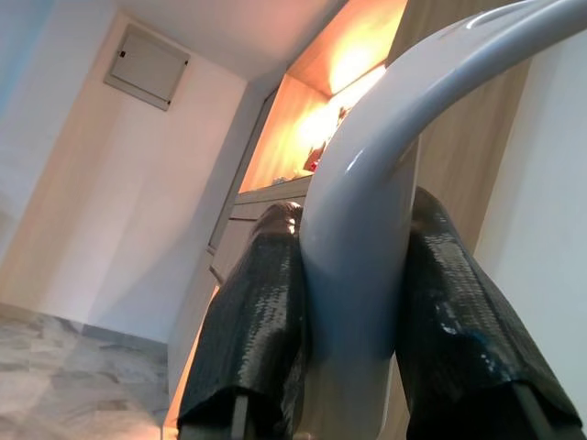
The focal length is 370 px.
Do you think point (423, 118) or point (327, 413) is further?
point (327, 413)

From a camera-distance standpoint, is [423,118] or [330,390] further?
[330,390]

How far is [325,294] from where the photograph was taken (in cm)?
6.9

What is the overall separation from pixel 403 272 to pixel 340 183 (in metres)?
0.022

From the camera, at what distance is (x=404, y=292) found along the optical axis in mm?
70

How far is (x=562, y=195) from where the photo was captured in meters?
0.836

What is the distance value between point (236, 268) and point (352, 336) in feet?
0.088

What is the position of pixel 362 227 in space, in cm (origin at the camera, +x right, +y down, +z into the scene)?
(1.2, 0.2, 6.3)

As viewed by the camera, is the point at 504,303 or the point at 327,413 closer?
the point at 504,303

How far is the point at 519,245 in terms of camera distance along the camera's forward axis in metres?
0.884

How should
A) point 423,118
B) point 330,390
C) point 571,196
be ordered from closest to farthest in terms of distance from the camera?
point 423,118 < point 330,390 < point 571,196

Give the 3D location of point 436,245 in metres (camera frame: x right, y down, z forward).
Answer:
(0.026, 0.006, 0.069)

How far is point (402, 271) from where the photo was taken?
69 mm

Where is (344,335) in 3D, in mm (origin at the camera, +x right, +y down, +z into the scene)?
(10, 24, 73)

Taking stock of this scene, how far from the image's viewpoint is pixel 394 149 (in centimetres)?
5.9

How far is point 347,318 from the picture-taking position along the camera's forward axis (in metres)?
0.071

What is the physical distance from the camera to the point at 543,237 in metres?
0.844

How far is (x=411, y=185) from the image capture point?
0.211ft

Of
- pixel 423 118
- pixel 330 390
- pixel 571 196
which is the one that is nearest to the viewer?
pixel 423 118

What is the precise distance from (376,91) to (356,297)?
38 mm

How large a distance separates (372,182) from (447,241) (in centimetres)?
2.1

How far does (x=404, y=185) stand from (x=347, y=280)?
2.0 cm

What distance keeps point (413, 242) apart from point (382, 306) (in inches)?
0.53
